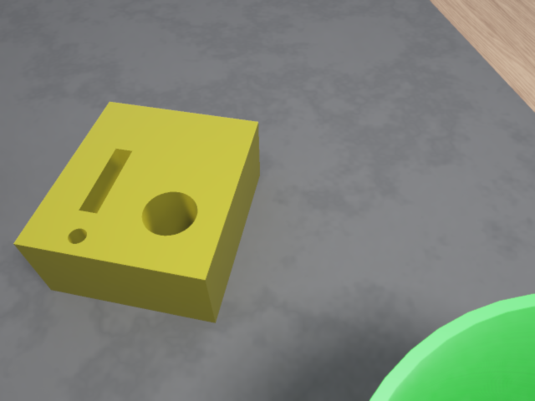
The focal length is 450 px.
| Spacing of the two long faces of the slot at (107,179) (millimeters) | 12 |
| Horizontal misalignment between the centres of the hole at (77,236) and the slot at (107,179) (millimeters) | 45 |
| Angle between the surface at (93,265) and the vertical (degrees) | 0 |
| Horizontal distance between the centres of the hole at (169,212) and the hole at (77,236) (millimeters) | 55 |
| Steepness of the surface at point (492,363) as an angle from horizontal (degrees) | 88 |
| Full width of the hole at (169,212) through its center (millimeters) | 34 |
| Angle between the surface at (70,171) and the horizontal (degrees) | 0 |
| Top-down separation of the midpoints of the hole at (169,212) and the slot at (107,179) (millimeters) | 53 |
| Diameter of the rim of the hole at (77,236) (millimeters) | 11 |
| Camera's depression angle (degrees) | 51 |
